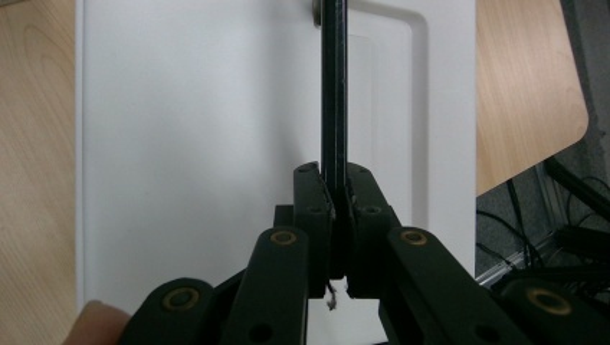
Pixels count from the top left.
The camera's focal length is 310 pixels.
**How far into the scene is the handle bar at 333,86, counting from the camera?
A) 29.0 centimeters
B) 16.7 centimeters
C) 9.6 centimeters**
C

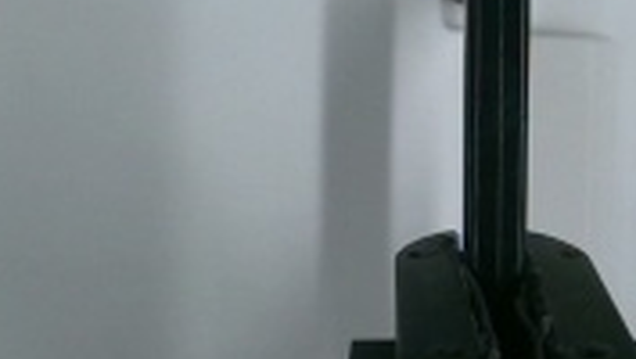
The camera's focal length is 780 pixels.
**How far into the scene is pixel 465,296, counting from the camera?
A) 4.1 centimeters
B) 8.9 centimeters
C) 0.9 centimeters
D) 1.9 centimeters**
B

